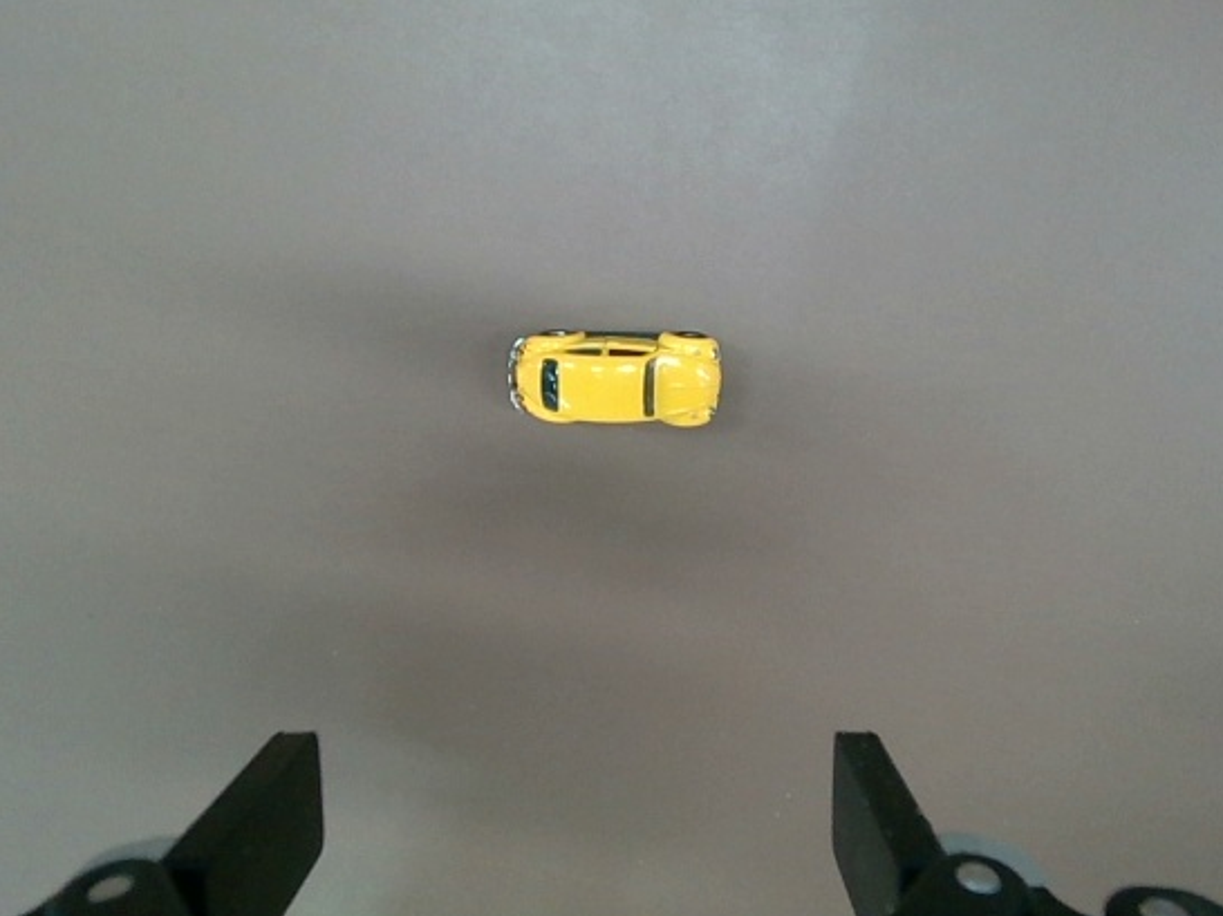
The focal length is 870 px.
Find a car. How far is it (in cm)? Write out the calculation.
Position in the image: (614, 377)
Edges: (509, 379), (722, 379)
Span in pixels = 722 - 509 = 213 px
True span ~ 10.8 cm
Depth = focal length * true span / span in pixels = 870 * 10.8 / 213 = 44.1 cm
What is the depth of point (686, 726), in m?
0.523
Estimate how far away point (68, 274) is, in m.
0.446
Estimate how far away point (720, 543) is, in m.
0.490
